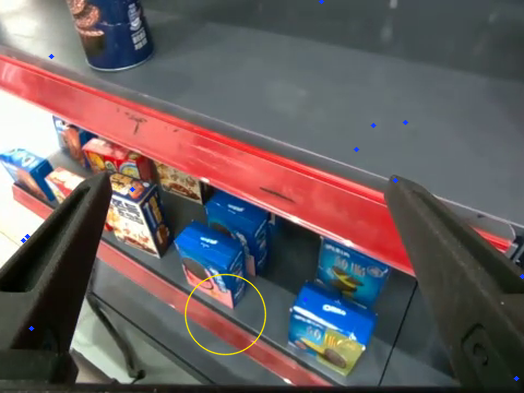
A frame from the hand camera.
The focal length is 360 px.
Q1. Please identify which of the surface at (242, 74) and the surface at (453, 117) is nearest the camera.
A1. the surface at (453, 117)

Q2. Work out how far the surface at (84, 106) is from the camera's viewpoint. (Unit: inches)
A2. 12.6 inches

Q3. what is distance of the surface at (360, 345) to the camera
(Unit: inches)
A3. 16.6 inches

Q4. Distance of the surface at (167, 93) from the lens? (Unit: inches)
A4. 11.6 inches

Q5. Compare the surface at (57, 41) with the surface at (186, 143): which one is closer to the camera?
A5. the surface at (186, 143)

